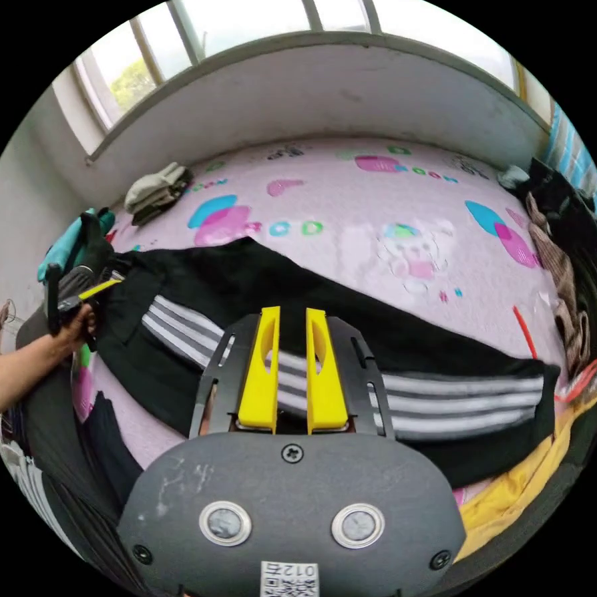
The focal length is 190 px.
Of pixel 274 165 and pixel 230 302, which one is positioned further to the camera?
pixel 274 165

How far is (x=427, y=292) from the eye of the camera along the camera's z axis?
268mm

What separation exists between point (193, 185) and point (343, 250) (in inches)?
27.69

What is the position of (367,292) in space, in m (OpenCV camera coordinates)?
(0.108, -0.010, 0.284)

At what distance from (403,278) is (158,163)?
1363 mm

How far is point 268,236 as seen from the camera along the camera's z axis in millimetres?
382

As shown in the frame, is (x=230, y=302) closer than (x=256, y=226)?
Yes

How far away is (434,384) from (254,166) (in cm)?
80.1

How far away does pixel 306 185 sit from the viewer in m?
0.46

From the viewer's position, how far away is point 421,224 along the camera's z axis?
34.2cm

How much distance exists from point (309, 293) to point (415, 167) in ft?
1.96

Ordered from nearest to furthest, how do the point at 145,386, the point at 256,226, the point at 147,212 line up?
the point at 145,386 < the point at 256,226 < the point at 147,212

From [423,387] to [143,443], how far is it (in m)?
0.47

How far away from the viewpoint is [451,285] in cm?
26.6

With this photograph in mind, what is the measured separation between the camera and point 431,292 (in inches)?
10.53

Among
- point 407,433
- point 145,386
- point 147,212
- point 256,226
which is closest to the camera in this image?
point 407,433

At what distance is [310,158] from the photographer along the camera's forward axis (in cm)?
56.0

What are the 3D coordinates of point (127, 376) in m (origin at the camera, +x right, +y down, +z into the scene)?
(-0.324, 0.144, 0.245)

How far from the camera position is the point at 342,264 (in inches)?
12.51

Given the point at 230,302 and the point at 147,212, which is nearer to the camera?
the point at 230,302

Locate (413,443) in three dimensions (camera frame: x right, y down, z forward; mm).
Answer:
(149, 181, 170)

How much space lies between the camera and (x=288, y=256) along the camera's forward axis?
0.34 meters

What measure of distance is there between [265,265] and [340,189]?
0.31 metres
